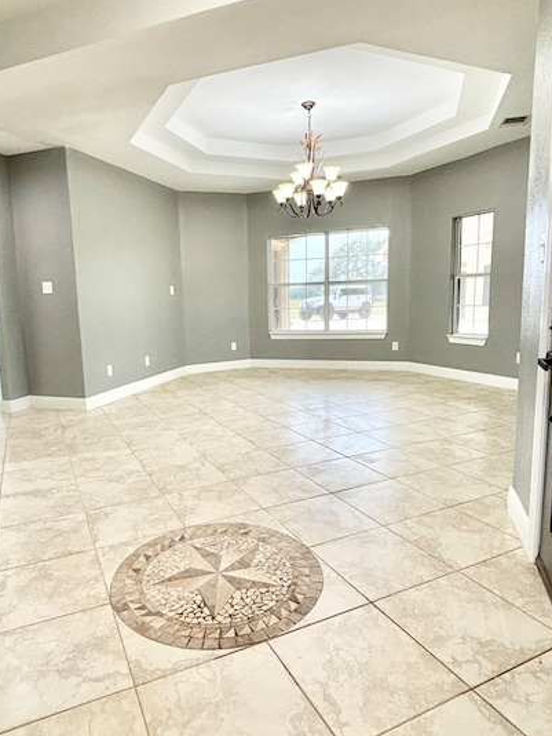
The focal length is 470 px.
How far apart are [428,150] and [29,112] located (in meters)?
4.22

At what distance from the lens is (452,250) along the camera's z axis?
629 cm

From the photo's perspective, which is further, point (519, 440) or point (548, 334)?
point (519, 440)

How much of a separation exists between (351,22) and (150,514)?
114 inches

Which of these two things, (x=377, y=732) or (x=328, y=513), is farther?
(x=328, y=513)

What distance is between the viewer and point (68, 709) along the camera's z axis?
1379 millimetres

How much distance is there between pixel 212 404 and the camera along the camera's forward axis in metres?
5.16

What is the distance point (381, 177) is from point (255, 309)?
8.44 feet

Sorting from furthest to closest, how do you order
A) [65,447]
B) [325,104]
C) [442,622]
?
1. [325,104]
2. [65,447]
3. [442,622]

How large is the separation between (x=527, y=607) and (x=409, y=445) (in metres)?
1.90

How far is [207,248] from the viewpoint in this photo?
687cm

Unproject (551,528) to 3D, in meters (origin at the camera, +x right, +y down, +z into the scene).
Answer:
(1.08, 0.63, 1.98)

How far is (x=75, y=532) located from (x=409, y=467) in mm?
2158

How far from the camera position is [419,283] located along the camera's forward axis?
6708 mm

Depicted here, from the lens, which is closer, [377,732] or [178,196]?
[377,732]

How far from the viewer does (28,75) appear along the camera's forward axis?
114 inches

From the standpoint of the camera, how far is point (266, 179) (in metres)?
6.26

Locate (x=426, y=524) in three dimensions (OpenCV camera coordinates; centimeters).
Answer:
(76, 80, 251)

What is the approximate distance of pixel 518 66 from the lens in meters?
3.33

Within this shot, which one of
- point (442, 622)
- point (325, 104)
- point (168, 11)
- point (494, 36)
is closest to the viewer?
point (442, 622)

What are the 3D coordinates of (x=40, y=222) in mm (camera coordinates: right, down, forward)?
(-2478, -1522, 4703)

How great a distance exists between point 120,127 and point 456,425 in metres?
3.98

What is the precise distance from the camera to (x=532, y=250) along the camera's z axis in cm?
223
